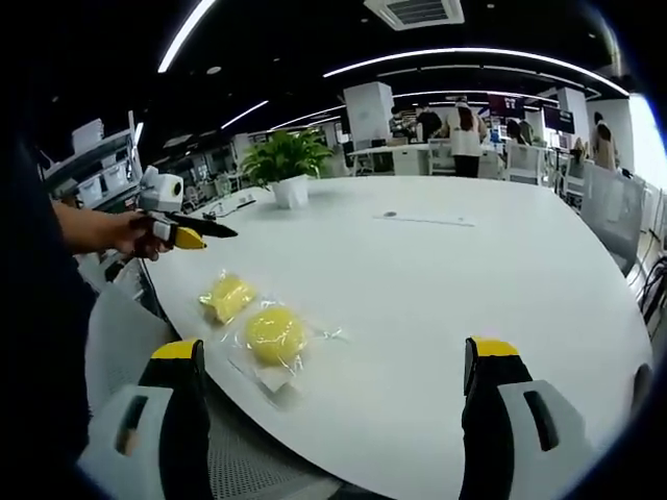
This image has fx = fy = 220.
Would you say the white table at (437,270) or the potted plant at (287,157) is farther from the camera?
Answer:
The potted plant.
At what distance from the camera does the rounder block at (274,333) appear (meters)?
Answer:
0.254 meters.
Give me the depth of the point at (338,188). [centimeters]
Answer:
109.4 centimeters.
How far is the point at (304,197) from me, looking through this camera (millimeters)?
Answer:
924 millimeters.
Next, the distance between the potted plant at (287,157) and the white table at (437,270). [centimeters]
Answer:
67.4 centimeters.
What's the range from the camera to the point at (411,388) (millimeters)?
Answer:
191 millimeters.
